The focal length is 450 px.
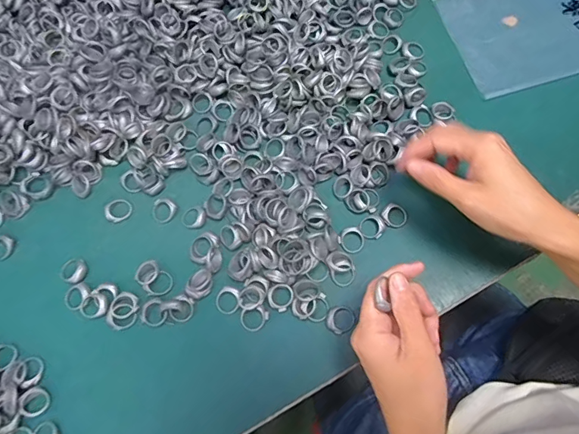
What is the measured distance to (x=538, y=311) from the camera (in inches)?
20.84

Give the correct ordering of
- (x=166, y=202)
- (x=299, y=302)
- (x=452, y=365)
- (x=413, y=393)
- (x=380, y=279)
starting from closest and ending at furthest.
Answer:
(x=413, y=393)
(x=380, y=279)
(x=299, y=302)
(x=166, y=202)
(x=452, y=365)

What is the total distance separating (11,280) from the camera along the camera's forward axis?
441 millimetres

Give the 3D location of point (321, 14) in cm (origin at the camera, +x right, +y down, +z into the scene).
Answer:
(3.8, -22.5, 47.9)

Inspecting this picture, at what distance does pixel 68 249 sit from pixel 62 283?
31 millimetres

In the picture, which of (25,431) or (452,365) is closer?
(25,431)

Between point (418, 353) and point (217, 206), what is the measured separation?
230 mm

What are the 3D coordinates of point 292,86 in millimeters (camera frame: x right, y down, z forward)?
(5, -133, 447)

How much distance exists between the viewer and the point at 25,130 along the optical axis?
0.46 metres

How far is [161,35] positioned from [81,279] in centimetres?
26.1

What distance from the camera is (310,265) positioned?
0.39m

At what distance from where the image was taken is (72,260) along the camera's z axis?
43.6 centimetres

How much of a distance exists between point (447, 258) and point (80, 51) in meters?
0.42

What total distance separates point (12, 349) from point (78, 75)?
0.27m

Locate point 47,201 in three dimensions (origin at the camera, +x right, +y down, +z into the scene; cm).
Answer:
(-23.3, -1.7, 46.1)

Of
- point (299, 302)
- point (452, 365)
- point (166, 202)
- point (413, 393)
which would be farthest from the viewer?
point (452, 365)

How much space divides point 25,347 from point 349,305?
0.28 meters

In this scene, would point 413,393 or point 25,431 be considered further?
point 25,431

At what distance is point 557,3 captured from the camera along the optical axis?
1.529 feet

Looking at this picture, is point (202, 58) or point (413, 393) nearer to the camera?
point (413, 393)

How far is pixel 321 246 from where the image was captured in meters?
0.40

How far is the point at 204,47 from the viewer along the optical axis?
46.9 cm

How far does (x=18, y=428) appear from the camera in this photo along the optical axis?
0.39m
